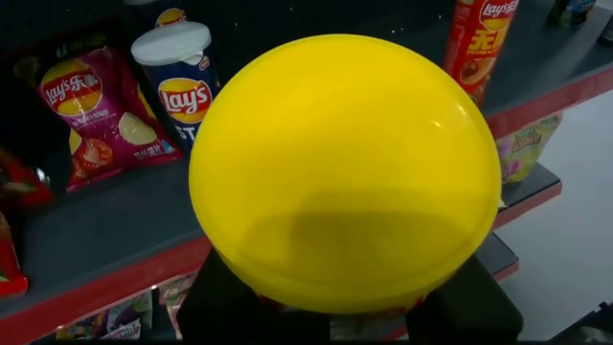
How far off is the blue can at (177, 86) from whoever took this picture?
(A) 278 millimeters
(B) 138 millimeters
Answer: A
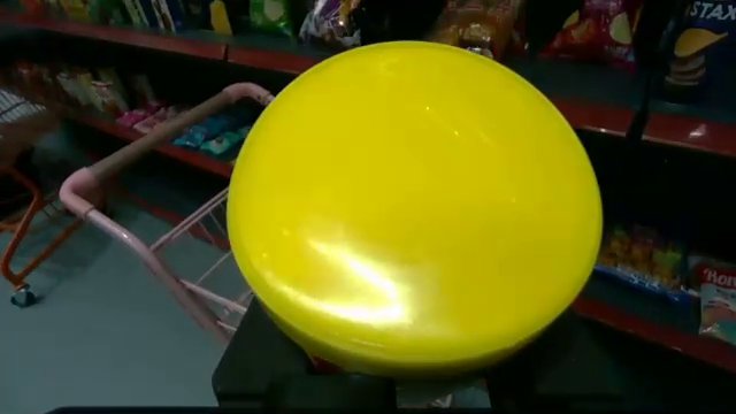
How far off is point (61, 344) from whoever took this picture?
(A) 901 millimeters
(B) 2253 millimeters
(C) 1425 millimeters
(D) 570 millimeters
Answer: C
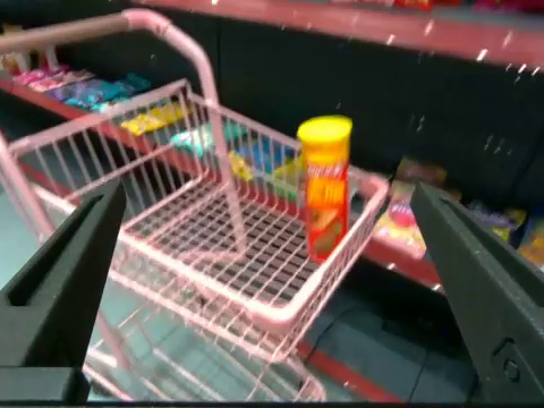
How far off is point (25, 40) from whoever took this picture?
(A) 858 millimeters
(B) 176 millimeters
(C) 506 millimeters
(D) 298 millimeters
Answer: C
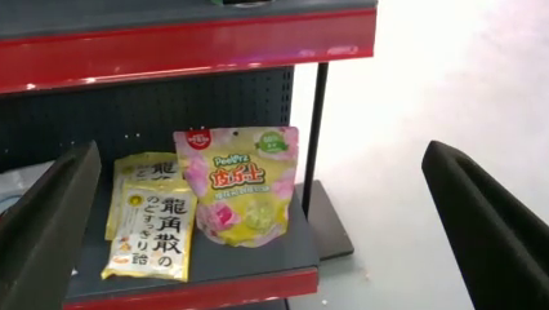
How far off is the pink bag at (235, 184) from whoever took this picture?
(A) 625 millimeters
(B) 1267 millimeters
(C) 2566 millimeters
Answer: A
